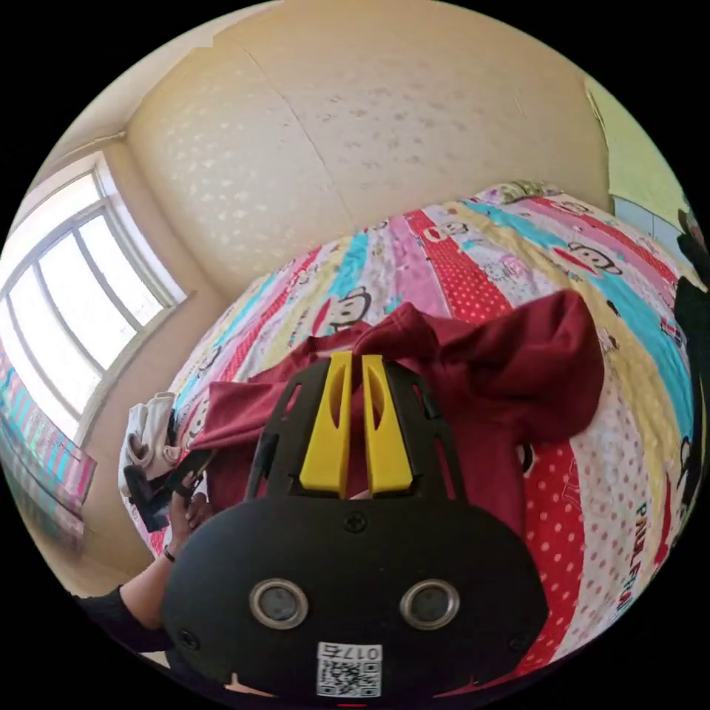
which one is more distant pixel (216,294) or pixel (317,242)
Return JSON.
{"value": "pixel (216,294)"}
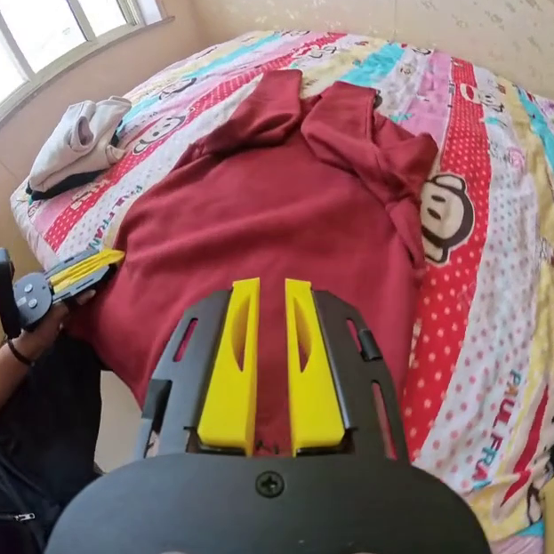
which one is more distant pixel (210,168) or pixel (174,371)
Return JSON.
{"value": "pixel (210,168)"}
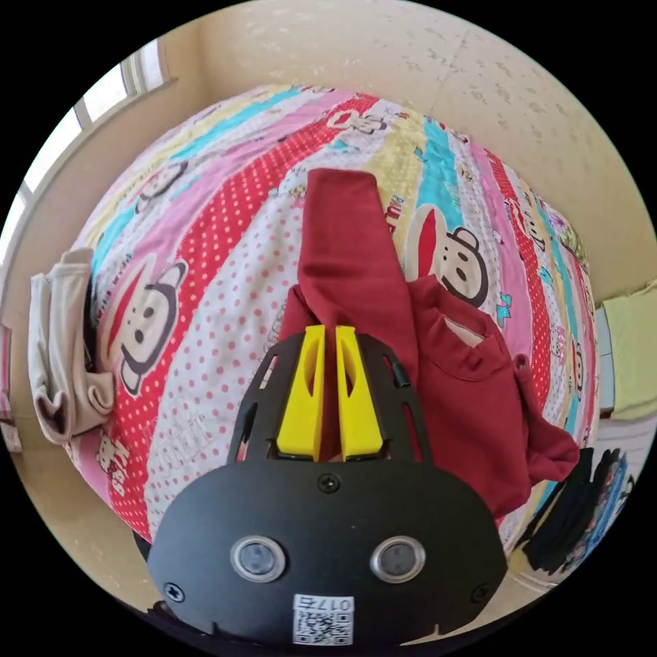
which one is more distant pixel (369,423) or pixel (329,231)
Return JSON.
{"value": "pixel (329,231)"}
